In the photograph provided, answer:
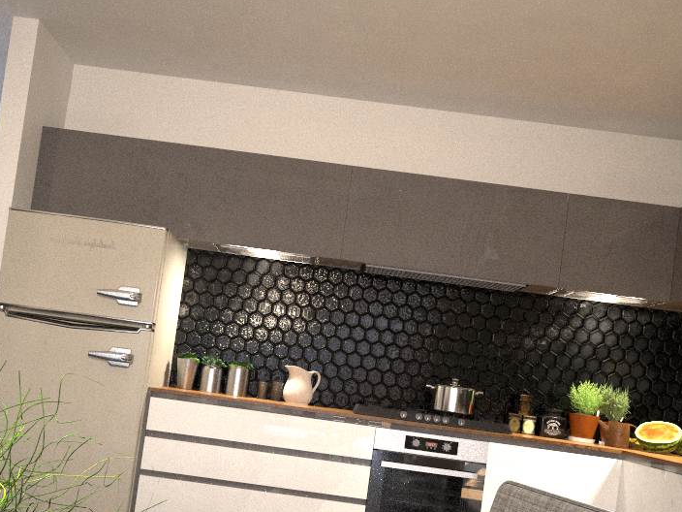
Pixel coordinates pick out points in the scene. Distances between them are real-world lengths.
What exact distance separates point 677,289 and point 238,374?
8.00 feet

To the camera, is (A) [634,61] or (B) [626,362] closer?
(A) [634,61]

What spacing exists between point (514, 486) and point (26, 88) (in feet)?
13.2

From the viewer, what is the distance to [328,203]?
4796mm

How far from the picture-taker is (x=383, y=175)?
483 cm

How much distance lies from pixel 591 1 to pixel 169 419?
2762mm

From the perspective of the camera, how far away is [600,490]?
4354 millimetres

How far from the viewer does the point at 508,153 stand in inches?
206

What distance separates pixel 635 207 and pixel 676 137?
0.67 m

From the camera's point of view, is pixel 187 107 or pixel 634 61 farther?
pixel 187 107

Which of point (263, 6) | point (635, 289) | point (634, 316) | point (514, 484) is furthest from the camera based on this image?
point (634, 316)

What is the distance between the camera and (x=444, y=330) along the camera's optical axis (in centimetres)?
505

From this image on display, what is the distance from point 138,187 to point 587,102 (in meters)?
2.51

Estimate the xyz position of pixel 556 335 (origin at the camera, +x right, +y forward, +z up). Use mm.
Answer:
(1262, 5062, -465)

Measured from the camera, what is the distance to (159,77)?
5243 millimetres

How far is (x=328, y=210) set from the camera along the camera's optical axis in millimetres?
4790

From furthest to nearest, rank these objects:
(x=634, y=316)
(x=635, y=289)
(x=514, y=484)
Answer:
(x=634, y=316)
(x=635, y=289)
(x=514, y=484)

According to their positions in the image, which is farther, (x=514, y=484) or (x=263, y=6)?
(x=263, y=6)

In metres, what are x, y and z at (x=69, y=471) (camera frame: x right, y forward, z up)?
(-1.37, 4.19, -1.08)

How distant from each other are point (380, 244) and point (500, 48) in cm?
119

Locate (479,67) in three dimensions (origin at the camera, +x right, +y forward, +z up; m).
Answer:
(0.70, 4.54, 0.95)

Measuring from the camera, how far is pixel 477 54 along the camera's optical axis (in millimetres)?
4381

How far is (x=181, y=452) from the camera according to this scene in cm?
433
